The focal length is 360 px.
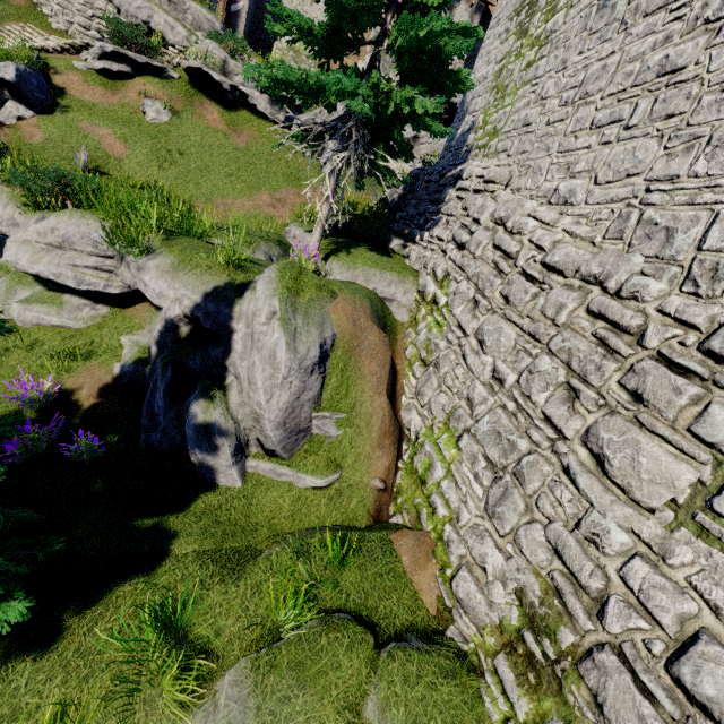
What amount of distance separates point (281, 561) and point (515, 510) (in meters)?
3.09

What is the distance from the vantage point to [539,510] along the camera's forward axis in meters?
4.11

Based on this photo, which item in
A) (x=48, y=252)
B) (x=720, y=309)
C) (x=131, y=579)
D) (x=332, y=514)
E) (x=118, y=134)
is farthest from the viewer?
(x=118, y=134)

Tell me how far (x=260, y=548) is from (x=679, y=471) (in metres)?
5.13

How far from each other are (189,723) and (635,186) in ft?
25.5

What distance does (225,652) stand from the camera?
13.2 ft

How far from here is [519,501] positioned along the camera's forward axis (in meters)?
4.34

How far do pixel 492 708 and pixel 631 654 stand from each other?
5.66 ft

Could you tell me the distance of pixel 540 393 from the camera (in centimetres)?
471

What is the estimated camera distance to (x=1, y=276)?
9.46m

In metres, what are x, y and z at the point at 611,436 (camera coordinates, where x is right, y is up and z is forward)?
(2.54, -0.75, 3.69)

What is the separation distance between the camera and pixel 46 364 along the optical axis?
6.47 meters

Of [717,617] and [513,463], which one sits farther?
[513,463]

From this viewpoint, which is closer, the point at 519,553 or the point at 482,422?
the point at 519,553

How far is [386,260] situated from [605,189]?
538 centimetres

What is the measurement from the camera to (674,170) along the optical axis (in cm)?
418

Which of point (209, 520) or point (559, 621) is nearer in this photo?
point (559, 621)

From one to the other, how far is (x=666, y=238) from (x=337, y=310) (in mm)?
4470

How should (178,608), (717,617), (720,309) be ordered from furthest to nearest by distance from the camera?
(178,608) → (720,309) → (717,617)

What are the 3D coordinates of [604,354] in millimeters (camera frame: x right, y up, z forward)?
(2760, 84, 4117)

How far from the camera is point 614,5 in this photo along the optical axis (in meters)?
6.03

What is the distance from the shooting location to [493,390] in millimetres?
5543

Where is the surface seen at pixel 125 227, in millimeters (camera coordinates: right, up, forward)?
(-4590, 2597, 7012)
